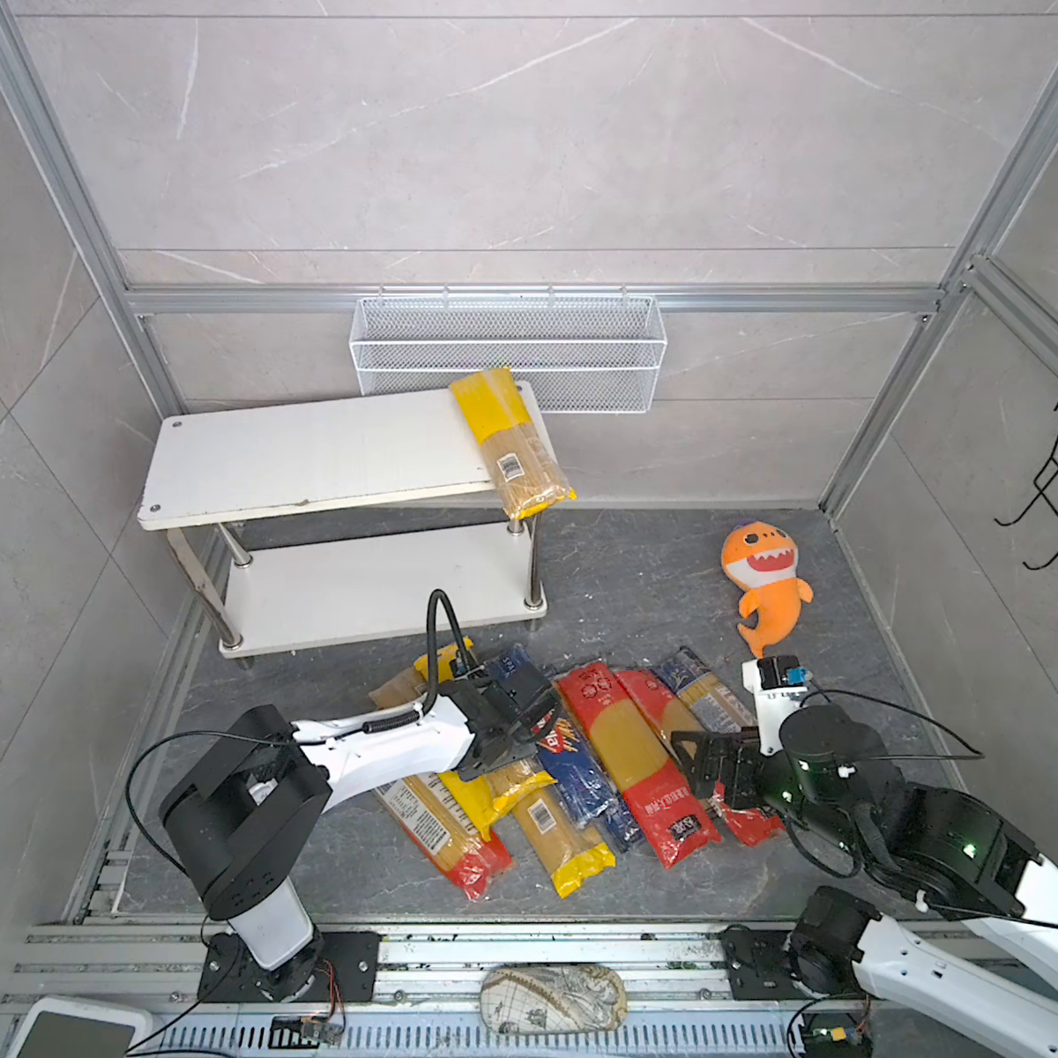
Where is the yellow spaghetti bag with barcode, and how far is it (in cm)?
(526, 479), 73.0 cm
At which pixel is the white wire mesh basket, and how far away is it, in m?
(607, 366), 0.899 m
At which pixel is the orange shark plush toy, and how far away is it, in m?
(760, 558), 1.046 m
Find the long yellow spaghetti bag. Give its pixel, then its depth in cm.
(571, 853), 80.8 cm
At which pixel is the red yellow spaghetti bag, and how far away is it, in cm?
(670, 812), 80.7 cm
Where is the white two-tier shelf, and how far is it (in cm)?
(335, 525), 121.0 cm
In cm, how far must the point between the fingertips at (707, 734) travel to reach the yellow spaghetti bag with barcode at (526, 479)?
34.9
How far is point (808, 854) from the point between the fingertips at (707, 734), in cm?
14.9
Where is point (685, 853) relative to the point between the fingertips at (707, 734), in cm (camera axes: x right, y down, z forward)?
-0.3, 16.4, 7.2
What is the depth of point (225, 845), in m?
0.454
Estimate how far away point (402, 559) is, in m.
1.084
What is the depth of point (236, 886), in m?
0.447
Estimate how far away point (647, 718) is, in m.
0.901
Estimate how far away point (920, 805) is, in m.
0.504
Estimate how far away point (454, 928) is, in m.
0.783
